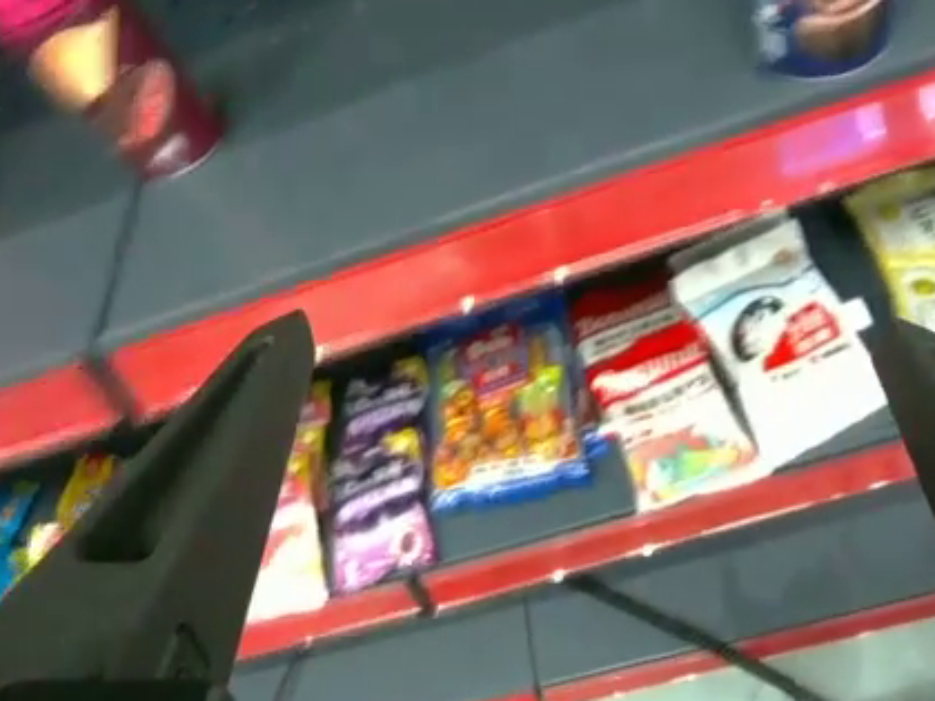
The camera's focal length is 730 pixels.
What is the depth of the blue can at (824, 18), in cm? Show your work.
Actual span: about 5.7 cm
Edge pixels: (753, 18), (889, 18)
Apparent span = 889 - 753 = 136 px
Depth = focal length * actual span / apparent span = 730 * 5.7 / 136 = 30.6 cm
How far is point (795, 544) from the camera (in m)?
1.003
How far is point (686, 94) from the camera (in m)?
0.358
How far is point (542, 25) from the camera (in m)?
0.433
